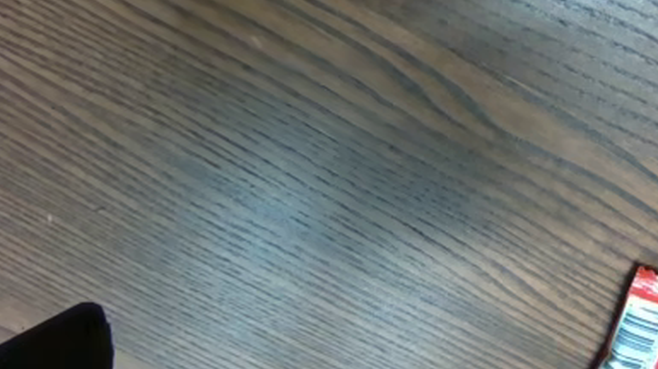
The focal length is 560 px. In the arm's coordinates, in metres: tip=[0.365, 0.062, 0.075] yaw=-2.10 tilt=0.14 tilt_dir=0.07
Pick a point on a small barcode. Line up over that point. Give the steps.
Small barcode: at (645, 325)
Spot straight below the gripper: (413, 159)
Offset right in the image ~ 0.079 m
Offset up in the image ~ -0.057 m
Image right, in the arm's axes = (cos(yaw), sin(yaw)) = (cos(-2.10), sin(-2.10)) = (-0.505, -0.863)
Image up, in the arm's axes = (-sin(yaw), cos(yaw)) = (0.863, -0.505)
Move = offset right * image right + offset up * image up = 0.079 * (-0.505, -0.863) + (-0.057) * (0.863, -0.505) = (-0.089, -0.039) m
Target = tip + move = (0.365, 0.062) + (-0.089, -0.039) = (0.276, 0.023) m
Length of the move = sqrt((-0.089)**2 + (-0.039)**2) = 0.097 m
Lined up before moving (within 0.02 m)? 0.097 >= 0.02, so no
